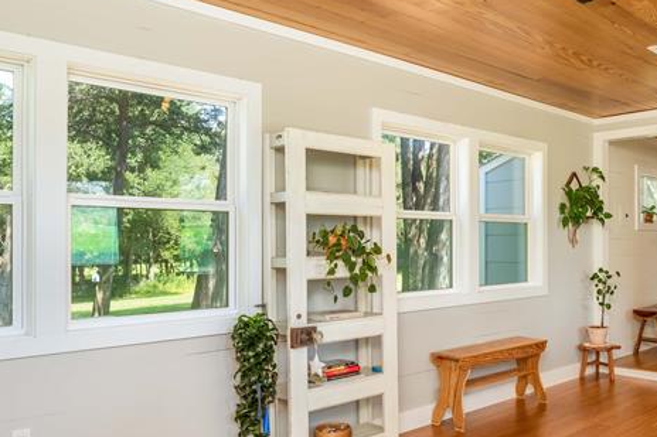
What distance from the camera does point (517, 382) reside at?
5.17m

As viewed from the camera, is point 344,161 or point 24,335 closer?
point 24,335

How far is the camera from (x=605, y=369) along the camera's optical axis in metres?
6.06

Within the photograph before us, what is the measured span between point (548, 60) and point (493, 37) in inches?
25.2

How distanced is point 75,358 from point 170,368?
1.46ft

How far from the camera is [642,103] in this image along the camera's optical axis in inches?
215

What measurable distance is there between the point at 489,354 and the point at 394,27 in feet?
7.64

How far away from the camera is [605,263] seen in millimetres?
6121

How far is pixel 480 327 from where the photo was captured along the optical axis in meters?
5.03

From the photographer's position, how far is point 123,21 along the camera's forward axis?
341 centimetres

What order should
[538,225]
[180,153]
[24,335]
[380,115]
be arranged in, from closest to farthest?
[24,335], [180,153], [380,115], [538,225]

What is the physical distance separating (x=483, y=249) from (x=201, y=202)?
2.46 meters

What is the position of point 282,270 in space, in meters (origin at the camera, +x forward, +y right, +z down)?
(3.85, -0.23, 0.30)

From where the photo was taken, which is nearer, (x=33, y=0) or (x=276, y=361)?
(x=33, y=0)

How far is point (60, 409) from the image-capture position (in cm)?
315

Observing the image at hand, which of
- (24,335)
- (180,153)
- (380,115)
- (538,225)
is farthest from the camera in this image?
(538,225)

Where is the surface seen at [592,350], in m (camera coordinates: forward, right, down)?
(5.74, 2.43, 1.21)

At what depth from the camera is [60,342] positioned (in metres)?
3.16

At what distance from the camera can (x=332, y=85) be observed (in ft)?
13.7

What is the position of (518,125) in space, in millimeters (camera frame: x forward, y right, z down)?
(5401, 1608, -784)

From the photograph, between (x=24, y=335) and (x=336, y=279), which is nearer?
(x=24, y=335)

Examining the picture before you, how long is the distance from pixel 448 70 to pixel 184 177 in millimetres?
2064

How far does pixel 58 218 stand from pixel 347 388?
171cm
